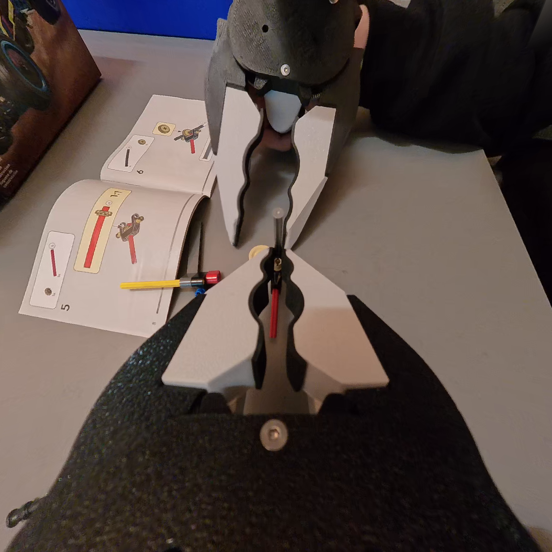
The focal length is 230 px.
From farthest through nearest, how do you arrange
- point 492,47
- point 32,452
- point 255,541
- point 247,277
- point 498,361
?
point 492,47 > point 498,361 > point 32,452 > point 247,277 > point 255,541

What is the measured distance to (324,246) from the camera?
0.641 feet

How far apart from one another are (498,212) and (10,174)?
0.436m

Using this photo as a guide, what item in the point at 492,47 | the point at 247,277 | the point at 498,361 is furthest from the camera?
the point at 492,47

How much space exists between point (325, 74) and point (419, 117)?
0.146 m

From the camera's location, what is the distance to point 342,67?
13.9cm

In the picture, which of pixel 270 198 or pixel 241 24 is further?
pixel 270 198

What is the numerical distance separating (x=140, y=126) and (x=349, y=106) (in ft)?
0.723

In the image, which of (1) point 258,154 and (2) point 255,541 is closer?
(2) point 255,541

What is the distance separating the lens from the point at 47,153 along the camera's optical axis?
0.742 feet

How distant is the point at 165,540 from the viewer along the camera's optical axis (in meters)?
0.037

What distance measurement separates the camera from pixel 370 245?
198 mm

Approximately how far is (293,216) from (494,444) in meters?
0.192

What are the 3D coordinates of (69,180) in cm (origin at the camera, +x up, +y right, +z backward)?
(8.8, -19.2, -21.4)

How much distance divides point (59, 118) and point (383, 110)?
326 mm

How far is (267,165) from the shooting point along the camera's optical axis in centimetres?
23.1

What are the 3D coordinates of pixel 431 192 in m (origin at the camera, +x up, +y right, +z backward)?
(0.080, 0.149, -0.223)

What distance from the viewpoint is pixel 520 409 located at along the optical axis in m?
0.150

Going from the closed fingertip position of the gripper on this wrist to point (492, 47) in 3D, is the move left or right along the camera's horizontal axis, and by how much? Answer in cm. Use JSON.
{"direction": "right", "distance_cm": 17.9}

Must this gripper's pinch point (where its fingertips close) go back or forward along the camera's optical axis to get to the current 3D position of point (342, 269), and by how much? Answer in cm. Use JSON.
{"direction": "forward", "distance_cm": 3.5}

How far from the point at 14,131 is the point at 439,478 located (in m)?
0.339

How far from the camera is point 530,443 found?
0.142 m

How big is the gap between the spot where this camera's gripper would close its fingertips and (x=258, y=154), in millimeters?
139

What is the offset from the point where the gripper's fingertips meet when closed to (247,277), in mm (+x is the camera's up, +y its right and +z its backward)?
(-15, -13, 45)

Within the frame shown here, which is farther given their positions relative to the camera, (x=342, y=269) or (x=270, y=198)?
(x=270, y=198)

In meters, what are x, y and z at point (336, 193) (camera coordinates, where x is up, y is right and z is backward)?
(0.079, 0.057, -0.220)

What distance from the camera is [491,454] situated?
14.0cm
